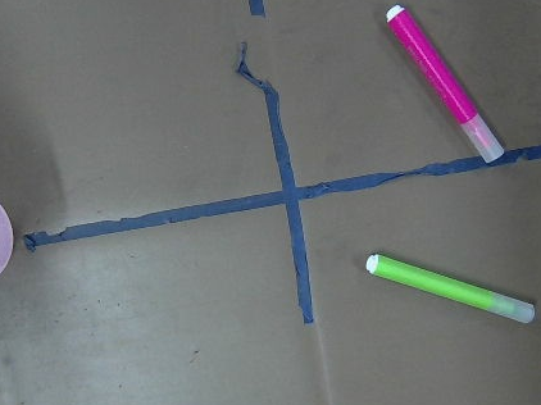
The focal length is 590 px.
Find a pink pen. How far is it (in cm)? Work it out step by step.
Pixel: (412, 36)
Endpoints: (391, 8), (497, 157)
Span in pixels = √((497 - 391)² + (157 - 8)²) = 183 px
Real span ≈ 13.4 cm
Distance from the camera = focal length · real span / span in pixels = 590 · 13.4 / 183 = 43.2 cm
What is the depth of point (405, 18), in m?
0.426
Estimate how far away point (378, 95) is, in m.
0.444
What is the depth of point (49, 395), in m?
0.473
